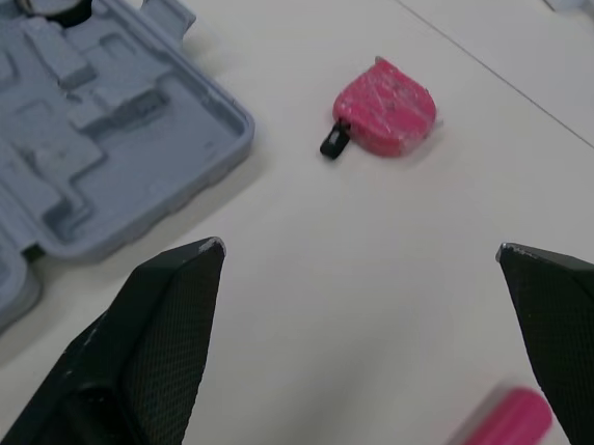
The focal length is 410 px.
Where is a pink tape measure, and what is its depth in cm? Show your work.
Position in the image: (384, 110)
Opposite edges: (338, 95), (412, 149)
Size in pixels = sqrt((412 - 338)**2 + (149 - 95)**2) = 92 px
Actual size ~ 5.5 cm
Depth = focal length * actual size / size in pixels = 410 * 5.5 / 92 = 24.5 cm
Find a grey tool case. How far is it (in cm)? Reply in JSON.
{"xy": [116, 131], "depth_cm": 22.2}
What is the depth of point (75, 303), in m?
0.18
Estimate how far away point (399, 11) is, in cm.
30.9
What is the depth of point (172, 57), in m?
0.24
